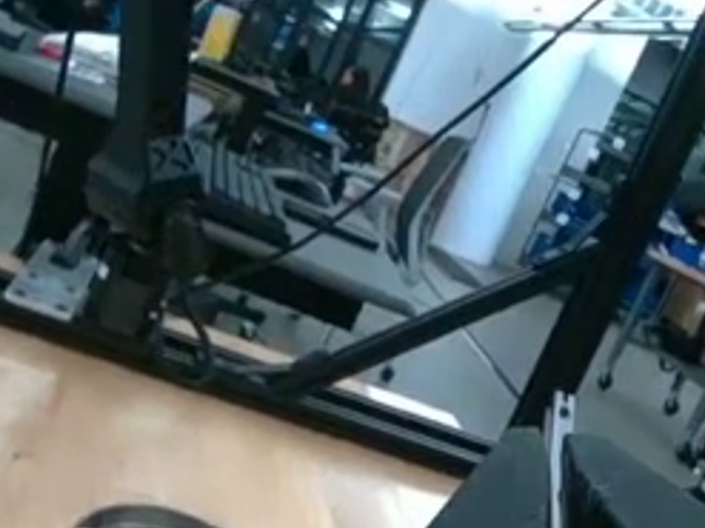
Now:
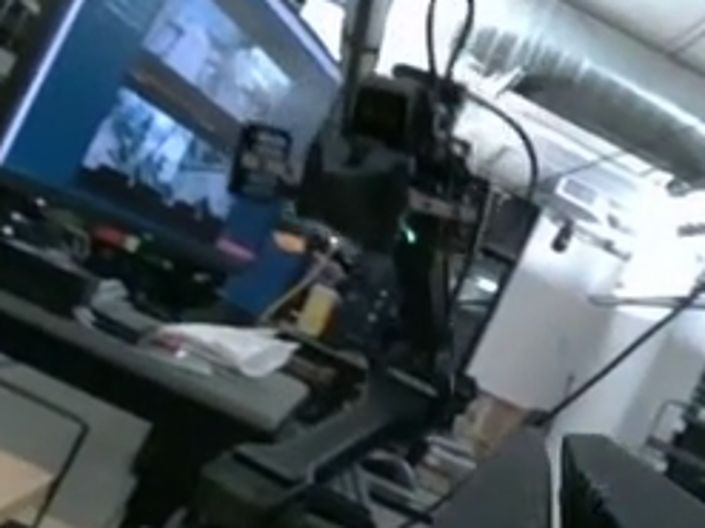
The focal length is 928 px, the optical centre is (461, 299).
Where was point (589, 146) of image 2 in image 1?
out of view
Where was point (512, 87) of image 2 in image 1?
out of view
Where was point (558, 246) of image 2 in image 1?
out of view
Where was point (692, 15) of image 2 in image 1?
out of view
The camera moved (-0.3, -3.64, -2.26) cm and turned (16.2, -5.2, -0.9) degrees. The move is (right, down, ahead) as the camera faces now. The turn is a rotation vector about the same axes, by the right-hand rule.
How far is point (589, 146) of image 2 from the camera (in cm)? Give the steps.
Match in image 1: out of view, so can't triangulate
Depth by eye ≈ 469.6 cm
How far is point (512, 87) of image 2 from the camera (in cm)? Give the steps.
Match in image 1: out of view, so can't triangulate
Depth by eye ≈ 462.8 cm
